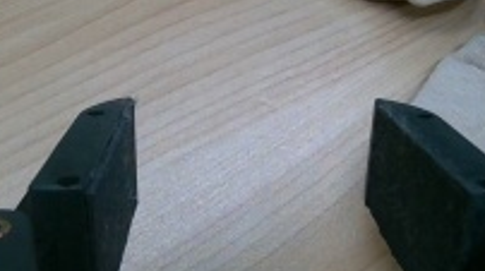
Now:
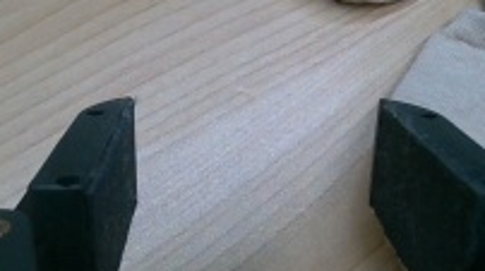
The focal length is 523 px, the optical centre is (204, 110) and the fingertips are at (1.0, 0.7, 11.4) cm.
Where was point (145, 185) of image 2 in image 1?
[173, 185]
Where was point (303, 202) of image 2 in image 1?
[321, 206]
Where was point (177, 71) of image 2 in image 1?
[205, 81]
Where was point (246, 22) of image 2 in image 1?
[271, 38]
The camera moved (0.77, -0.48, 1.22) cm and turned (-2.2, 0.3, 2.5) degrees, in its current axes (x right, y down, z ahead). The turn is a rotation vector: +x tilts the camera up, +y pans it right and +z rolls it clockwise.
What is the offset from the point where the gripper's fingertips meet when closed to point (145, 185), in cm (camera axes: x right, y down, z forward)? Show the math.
Same point in image 1: (173, 185)
Lens distortion: small
Without the rotation = (173, 185) rotated by (2.2, -0.3, -2.5) degrees = (173, 166)
Parallax in x = 173 - 145 = 28 px
Pixels from centre = 173 - 204 = -31 px
Depth = (focal length * move right - pixels from centre * move ahead) / parallax = (523 * 0.77 - (-31) * 1.22) / 28 = (402.71 - (-37.82)) / 28 = 440.53 / 28 = 15.7 cm
Right of the camera = (x - centre x) * depth / focal length = (145 - 204) * 15.7 / 523 = -1.8 cm
Down from the camera = (y - centre y) * depth / focal length = (185 - 110) * 15.7 / 523 = 2.3 cm
Offset = (right, down, depth) - fingertips = (-1.8, 2.3, 15.7) - (1.0, 0.7, 11.4) = (-2.8, 1.6, 4.3) cm
Is that point where the fingertips would close? no
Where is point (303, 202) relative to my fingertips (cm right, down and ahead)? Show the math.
Same point in image 1: (321, 206)
Lens distortion: small
Without the rotation = (321, 206) rotated by (2.2, -0.3, -2.5) degrees = (321, 180)
Parallax in y = 180 - 202 = -22 px
Pixels from centre = 180 - 110 = 70 px
Depth = (focal length * move down - pixels from centre * move ahead) / parallax = (523 * (-0.48) - 70 * 1.22) / (-22) = (-251.04 - 85.4) / (-22) = -336.44 / (-22) = 15.3 cm
Right of the camera = (x - centre x) * depth / focal length = (303 - 204) * 15.3 / 523 = 2.9 cm
Down from the camera = (y - centre y) * depth / focal length = (202 - 110) * 15.3 / 523 = 2.7 cm
Offset = (right, down, depth) - fingertips = (2.9, 2.7, 15.3) - (1.0, 0.7, 11.4) = (1.9, 2.0, 3.9) cm
Is that point where the fingertips would close? no
